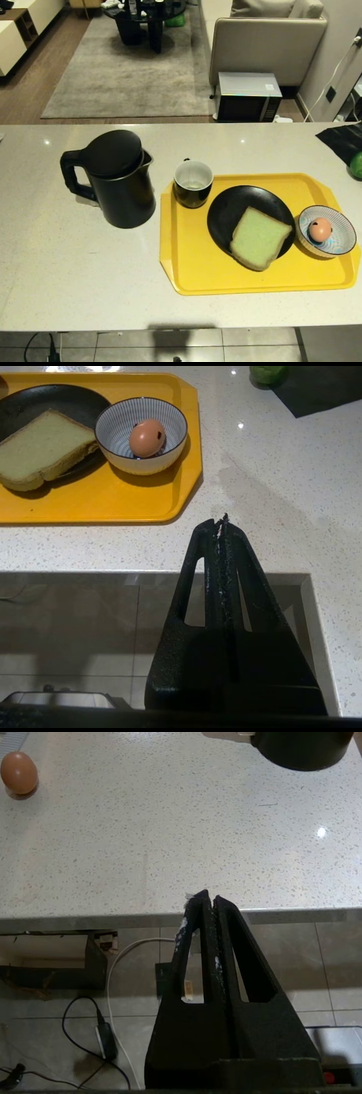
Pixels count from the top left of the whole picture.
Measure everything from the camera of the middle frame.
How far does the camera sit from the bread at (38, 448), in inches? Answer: I'd estimate 16.9 inches.
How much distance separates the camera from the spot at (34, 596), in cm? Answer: About 128.3 centimeters.
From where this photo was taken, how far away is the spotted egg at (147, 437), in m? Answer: 0.415 meters.
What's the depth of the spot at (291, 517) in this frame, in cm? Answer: 39.5 centimeters.
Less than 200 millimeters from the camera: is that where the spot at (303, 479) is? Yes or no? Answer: No
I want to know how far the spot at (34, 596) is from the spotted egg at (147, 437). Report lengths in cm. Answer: About 107.2 centimeters, straight-line.
